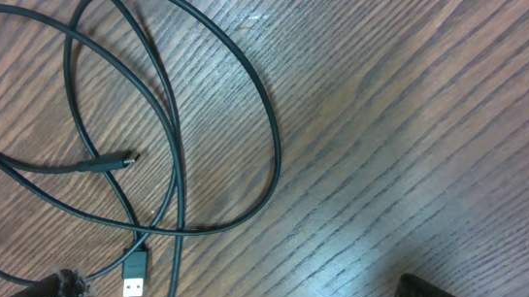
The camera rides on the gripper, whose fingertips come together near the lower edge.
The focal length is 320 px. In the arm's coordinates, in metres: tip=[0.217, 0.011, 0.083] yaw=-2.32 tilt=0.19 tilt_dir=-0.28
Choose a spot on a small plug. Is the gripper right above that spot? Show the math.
Small plug: pixel (136, 262)
Going straight down, the gripper lands at: (257, 190)
Gap right in the image ~ -0.076 m
Gap up in the image ~ -0.049 m
Image right, in the arm's axes = (cos(yaw), sin(yaw)) = (cos(-2.32), sin(-2.32)) = (-0.681, -0.732)
Image up, in the arm's axes = (-sin(yaw), cos(yaw)) = (0.732, -0.681)
Move = gap right * image right + gap up * image up = -0.076 * (-0.681, -0.732) + (-0.049) * (0.732, -0.681) = (0.016, 0.089) m
Target = tip + move = (0.217, 0.011) + (0.016, 0.089) = (0.233, 0.100) m
Length of the move = sqrt(0.016**2 + 0.089**2) = 0.090 m
Lined up (within 0.02 m)? 0.090 >= 0.02, so no
